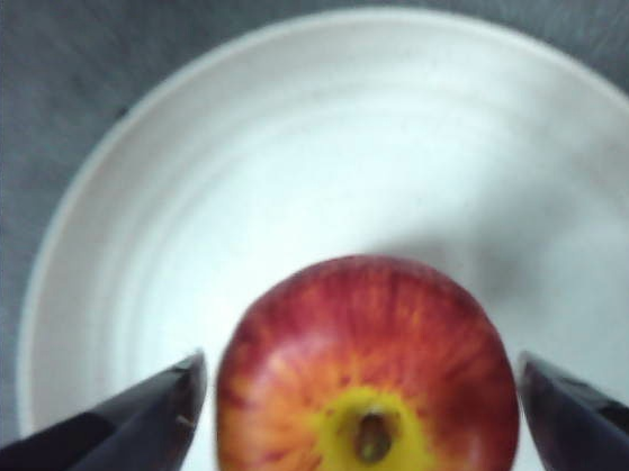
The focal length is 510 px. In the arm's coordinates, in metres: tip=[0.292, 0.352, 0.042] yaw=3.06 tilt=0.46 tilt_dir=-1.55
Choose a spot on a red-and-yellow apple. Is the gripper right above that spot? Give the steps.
Red-and-yellow apple: at (367, 393)
Where the gripper would land: (364, 366)
Gap right in the image ≈ 0.002 m
Gap up in the image ≈ -0.001 m
Image right, in the arm's axes = (cos(yaw), sin(yaw)) = (cos(3.06), sin(3.06)) = (-0.997, 0.082)
Image up, in the arm's axes = (-sin(yaw), cos(yaw)) = (-0.082, -0.997)
Move = gap right × image right + gap up × image up = 0.002 × (-0.997, 0.082) + (-0.001) × (-0.082, -0.997) = (-0.002, 0.001) m
New position = tip + move = (0.292, 0.352) + (-0.002, 0.001) = (0.290, 0.353) m
Distance to move = √((-0.002)² + 0.001²) = 0.002 m
Lined up (within 0.02 m)? 0.002 < 0.02, so yes
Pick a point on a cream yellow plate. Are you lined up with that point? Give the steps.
Cream yellow plate: at (334, 136)
Where the gripper would land: (364, 366)
Gap right in the image ≈ -0.010 m
Gap up in the image ≈ 0.066 m
Image right, in the arm's axes = (cos(yaw), sin(yaw)) = (cos(3.06), sin(3.06)) = (-0.997, 0.082)
Image up, in the arm's axes = (-sin(yaw), cos(yaw)) = (-0.082, -0.997)
Move = gap right × image right + gap up × image up = -0.010 × (-0.997, 0.082) + 0.066 × (-0.082, -0.997) = (0.005, -0.067) m
New position = tip + move = (0.292, 0.352) + (0.005, -0.067) = (0.297, 0.285) m
Distance to move = √(0.005² + (-0.067)²) = 0.067 m
Lined up (within 0.02 m)? 0.067 ≥ 0.02, so no
